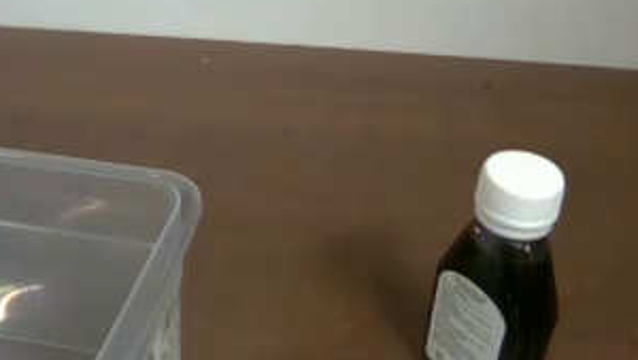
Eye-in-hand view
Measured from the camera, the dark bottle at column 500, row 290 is 26 centimetres away.
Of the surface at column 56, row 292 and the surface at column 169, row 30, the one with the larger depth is the surface at column 169, row 30.
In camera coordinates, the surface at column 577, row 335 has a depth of 34 centimetres.
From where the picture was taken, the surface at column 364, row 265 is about 37 centimetres away.
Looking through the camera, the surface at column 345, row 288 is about 36 centimetres away.
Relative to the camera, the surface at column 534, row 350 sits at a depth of 28 centimetres.
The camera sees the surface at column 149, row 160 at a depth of 45 centimetres.
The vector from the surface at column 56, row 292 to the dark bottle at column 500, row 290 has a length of 19 centimetres.
